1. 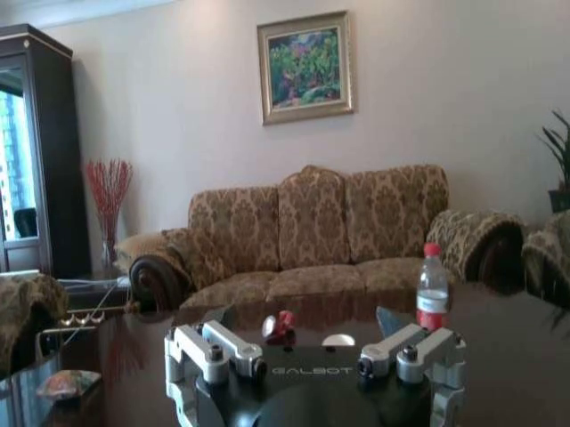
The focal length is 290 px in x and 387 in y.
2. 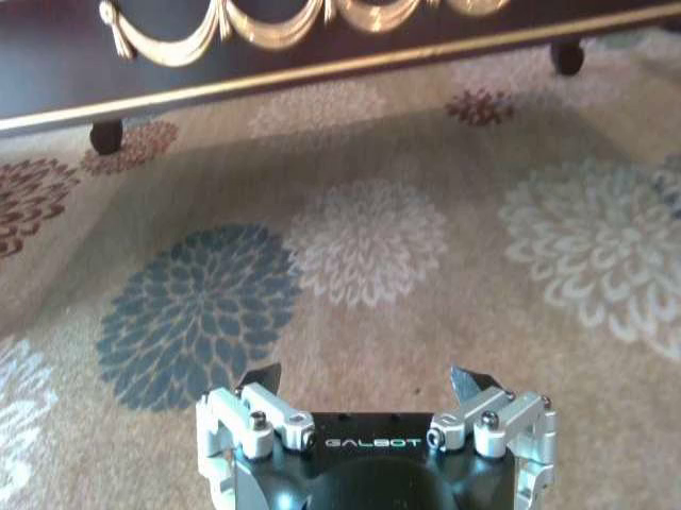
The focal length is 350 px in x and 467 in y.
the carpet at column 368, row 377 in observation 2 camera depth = 0.55 m
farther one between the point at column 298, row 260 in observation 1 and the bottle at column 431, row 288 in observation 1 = the point at column 298, row 260 in observation 1
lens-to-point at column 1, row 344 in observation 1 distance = 1.20 m
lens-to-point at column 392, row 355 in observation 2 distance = 0.57 m
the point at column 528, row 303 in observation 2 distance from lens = 0.60 m
